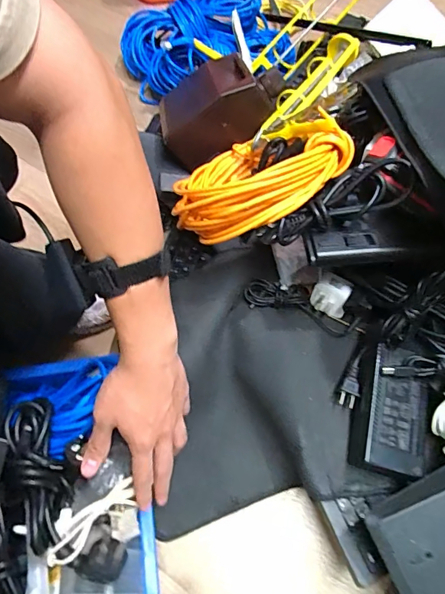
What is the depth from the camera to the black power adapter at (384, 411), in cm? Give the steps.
Opposite edges: (398, 348), (387, 476)
Physical size parallel to the image plane ≈ 14.9 cm
Apparent size = √((398 − 387)² + (476 − 348)²) = 128 px
Focal length ≈ 420 px
Distance = focal length × physical size / apparent size = 420 × 14.9 / 128 = 48.9 cm
